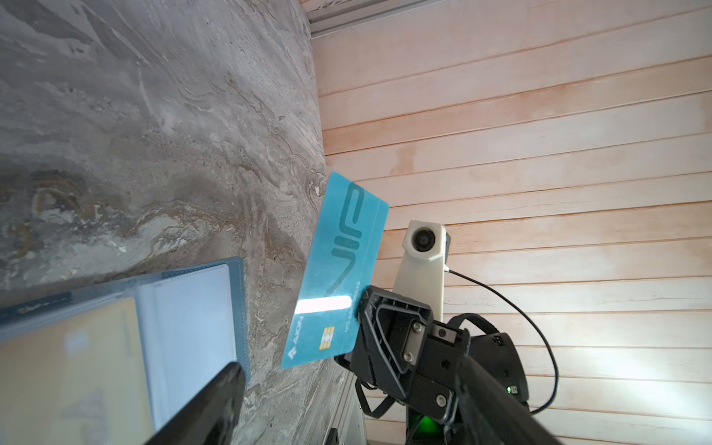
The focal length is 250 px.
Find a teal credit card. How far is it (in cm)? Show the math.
Location: (352, 218)
Opposite edges: (316, 360), (360, 187)
Span in the image = √((360 − 316)² + (360 − 187)²) = 179 px
Actual span ≈ 8.5 cm
Depth = focal length × actual span / span in the image = 250 × 8.5 / 179 = 11.9 cm
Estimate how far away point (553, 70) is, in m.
0.489
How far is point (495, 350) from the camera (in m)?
0.235
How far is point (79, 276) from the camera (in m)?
0.130
